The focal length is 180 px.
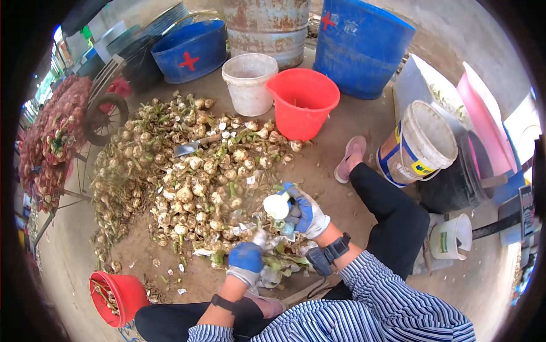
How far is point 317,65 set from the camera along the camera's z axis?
3.327 feet

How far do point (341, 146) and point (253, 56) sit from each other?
642mm

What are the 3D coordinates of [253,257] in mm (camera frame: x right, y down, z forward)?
(-62, 184, 377)

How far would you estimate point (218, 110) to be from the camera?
89.3cm

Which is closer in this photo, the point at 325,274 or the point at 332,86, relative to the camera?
the point at 325,274

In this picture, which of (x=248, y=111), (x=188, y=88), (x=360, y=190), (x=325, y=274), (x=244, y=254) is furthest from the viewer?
(x=188, y=88)

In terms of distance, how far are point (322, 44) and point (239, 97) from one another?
0.62 m

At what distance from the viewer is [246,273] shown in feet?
1.10

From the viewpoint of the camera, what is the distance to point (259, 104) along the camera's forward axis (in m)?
0.80

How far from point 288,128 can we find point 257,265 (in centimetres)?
57.0

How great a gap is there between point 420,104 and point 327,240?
0.74 metres

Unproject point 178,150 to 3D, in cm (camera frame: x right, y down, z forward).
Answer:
(-49.3, -13.9, 74.3)

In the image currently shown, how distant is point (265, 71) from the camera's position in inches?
31.58

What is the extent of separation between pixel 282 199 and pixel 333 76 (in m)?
0.95

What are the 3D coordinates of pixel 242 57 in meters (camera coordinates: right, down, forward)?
(-0.192, -0.623, 0.727)

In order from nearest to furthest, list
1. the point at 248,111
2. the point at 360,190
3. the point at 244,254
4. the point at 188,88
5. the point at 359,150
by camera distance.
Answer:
the point at 244,254
the point at 360,190
the point at 359,150
the point at 248,111
the point at 188,88

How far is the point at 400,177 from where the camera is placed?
0.68 metres

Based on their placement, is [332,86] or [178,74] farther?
[178,74]

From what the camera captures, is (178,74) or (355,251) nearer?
(355,251)

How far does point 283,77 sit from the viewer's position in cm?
64.1

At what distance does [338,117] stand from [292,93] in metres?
0.31

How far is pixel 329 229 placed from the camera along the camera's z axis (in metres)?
0.36

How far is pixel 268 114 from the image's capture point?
34.43 inches
